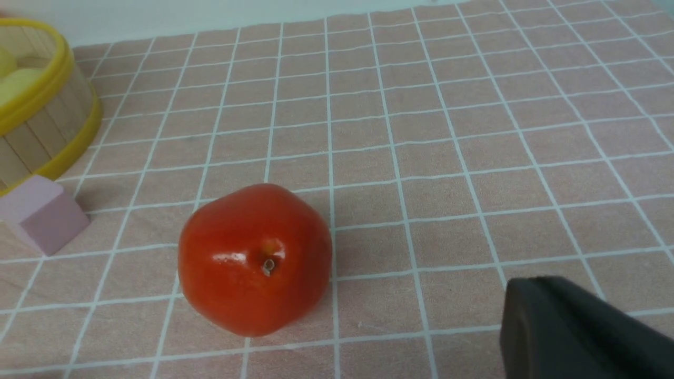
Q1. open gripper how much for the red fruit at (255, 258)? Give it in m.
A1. Approximately 0.08 m.

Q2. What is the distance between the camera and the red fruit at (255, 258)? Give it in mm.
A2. Approximately 216 mm.

